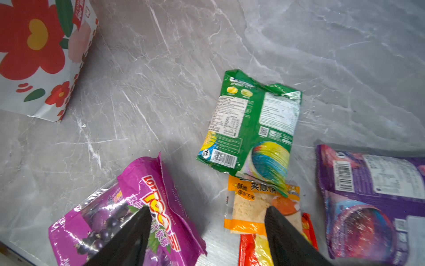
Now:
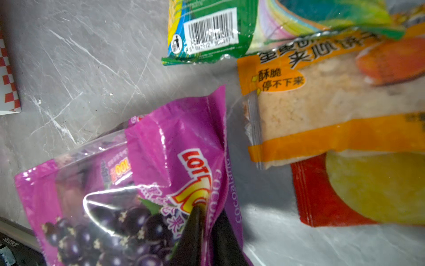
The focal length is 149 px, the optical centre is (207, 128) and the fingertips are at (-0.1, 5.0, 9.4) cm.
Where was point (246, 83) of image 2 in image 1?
[231, 185]
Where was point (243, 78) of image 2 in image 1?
[230, 181]
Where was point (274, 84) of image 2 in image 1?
[243, 193]
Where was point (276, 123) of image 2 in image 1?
[240, 212]
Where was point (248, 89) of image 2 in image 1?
[231, 188]
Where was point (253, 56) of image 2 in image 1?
[237, 177]
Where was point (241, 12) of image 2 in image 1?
[238, 159]
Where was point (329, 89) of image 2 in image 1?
[262, 206]
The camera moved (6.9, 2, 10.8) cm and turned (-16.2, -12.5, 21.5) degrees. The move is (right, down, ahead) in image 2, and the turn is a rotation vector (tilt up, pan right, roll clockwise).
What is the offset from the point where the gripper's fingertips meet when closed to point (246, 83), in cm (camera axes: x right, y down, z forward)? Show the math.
In image 1: (231, 185)
Lens distortion: small, but non-square pixels can throw off triangulation
Depth ≈ 10.8 cm
Right of the camera ≈ 2.8 cm
Down from the camera ≈ -3.1 cm
Offset = (right, down, depth) - fingertips = (2.8, -3.1, 10.8) - (-0.1, 5.0, 9.4) = (2.9, -8.1, 1.4) cm
Would the fingertips close on that exact spot? no
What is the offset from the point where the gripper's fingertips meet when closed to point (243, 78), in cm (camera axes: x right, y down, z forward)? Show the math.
In image 1: (230, 181)
Lens distortion: small, but non-square pixels can throw off triangulation
Depth ≈ 11.1 cm
Right of the camera ≈ 2.7 cm
Down from the camera ≈ -3.5 cm
Offset = (right, down, depth) - fingertips = (2.7, -3.5, 11.1) - (-0.1, 5.0, 9.4) = (2.8, -8.5, 1.7) cm
Would the fingertips close on that exact spot? no
